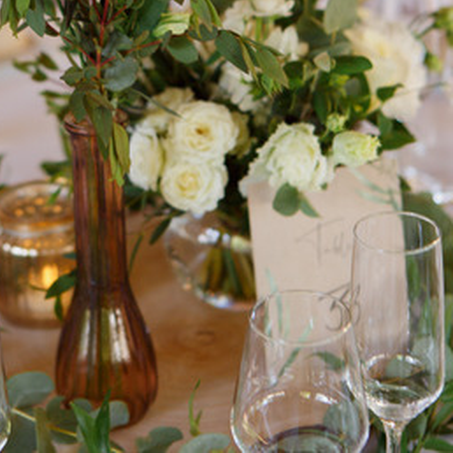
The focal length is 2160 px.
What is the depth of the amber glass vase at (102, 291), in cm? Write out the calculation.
Edge pixels: (93, 128), (93, 403)
Real size ≈ 19.5 cm
Size in pixels = 403 - 128 = 275 px
Depth = focal length * real size / size in pixels = 2160 * 19.5 / 275 = 153.2 cm
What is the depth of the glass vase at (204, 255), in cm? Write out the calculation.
Edge pixels: (215, 212), (215, 308)
Real size ≈ 7.4 cm
Size in pixels = 308 - 212 = 96 px
Depth = focal length * real size / size in pixels = 2160 * 7.4 / 96 = 166.5 cm
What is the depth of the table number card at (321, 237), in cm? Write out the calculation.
Edge pixels: (248, 204), (402, 204)
Real size ≈ 11.2 cm
Size in pixels = 402 - 248 = 154 px
Depth = focal length * real size / size in pixels = 2160 * 11.2 / 154 = 157.1 cm
